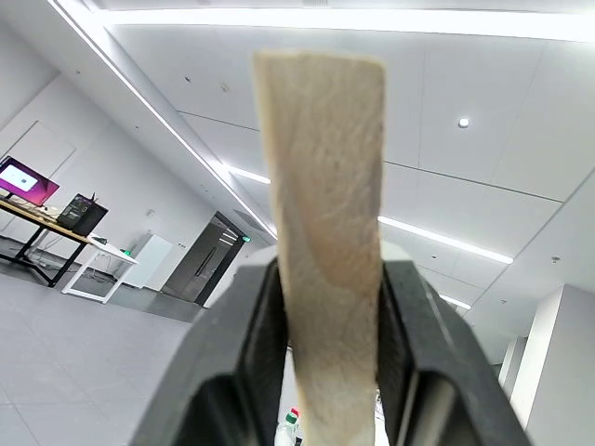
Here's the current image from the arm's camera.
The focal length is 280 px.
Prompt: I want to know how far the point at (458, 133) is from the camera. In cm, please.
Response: 200.4 centimetres

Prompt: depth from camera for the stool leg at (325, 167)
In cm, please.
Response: 6.2 centimetres

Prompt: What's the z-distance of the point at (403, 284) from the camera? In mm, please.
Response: 66 millimetres

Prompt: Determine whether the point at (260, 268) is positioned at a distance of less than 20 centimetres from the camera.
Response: Yes

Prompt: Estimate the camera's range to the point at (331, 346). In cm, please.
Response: 7.4 centimetres

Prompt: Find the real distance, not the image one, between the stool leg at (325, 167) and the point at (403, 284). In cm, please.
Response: 3.3 centimetres

